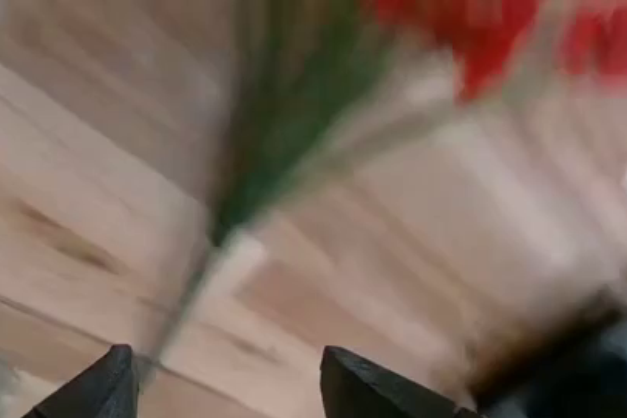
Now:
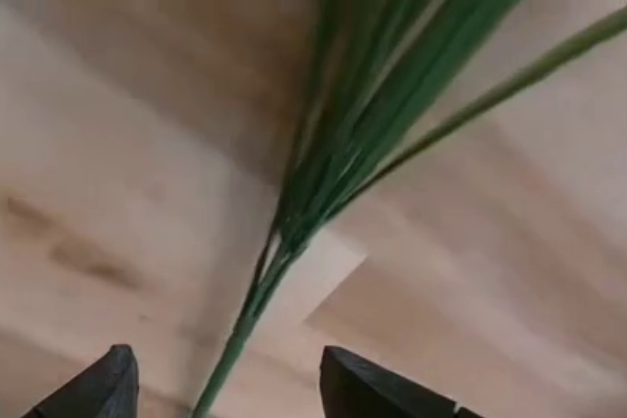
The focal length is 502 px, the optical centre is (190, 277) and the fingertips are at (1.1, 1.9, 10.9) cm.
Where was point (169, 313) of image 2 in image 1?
[133, 287]
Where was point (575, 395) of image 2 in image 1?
[420, 356]
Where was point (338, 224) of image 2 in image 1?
[253, 232]
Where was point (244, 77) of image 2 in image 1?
[183, 132]
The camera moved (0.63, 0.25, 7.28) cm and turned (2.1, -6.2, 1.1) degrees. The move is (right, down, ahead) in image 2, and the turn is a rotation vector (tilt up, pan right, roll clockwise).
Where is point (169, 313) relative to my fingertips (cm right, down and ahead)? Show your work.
In image 1: (133, 287)
Lens distortion: small
Corrected for the turn = (133, 287) rotated by (-2.1, 6.2, -1.1) degrees = (188, 306)
Parallax in x = 188 − 169 = 19 px
Pixels from centre = 188 − 190 = -2 px
Depth = (focal length × move right − pixels from centre × move ahead) ÷ parallax = (502 × 0.63 − (-2) × 7.28) ÷ 19 = (316.26 − (-14.56)) ÷ 19 = 330.82 ÷ 19 = 17.4 cm
Right of the camera = (x − centre x) × depth ÷ focal length = (169 − 190) × 17.4 ÷ 502 = -0.7 cm
Down from the camera = (y − centre y) × depth ÷ focal length = (313 − 277) × 17.4 ÷ 502 = 1.2 cm
Offset = (right, down, depth) − fingertips = (-0.7, 1.2, 17.4) − (1.1, 1.9, 10.9) = (-1.8, -0.7, 6.5) cm
Between the fingers? no
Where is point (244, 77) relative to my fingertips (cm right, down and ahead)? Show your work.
In image 1: (183, 132)
Lens distortion: small
Corrected for the turn = (183, 132) rotated by (-2.1, 6.2, -1.1) degrees = (235, 151)
Parallax in y = 151 − 77 = 74 px
Pixels from centre = 151 − 277 = -126 px
Depth = (focal length × move down − pixels from centre × move ahead) ÷ parallax = (502 × 0.25 − (-126) × 7.28) ÷ 74 = (125.5 − (-917.28)) ÷ 74 = 1042.78 ÷ 74 = 14.1 cm
Right of the camera = (x − centre x) × depth ÷ focal length = (244 − 190) × 14.1 ÷ 502 = 1.5 cm
Down from the camera = (y − centre y) × depth ÷ focal length = (77 − 277) × 14.1 ÷ 502 = -5.6 cm
Offset = (right, down, depth) − fingertips = (1.5, -5.6, 14.1) − (1.1, 1.9, 10.9) = (0.4, -7.5, 3.2) cm
Between the fingers? no
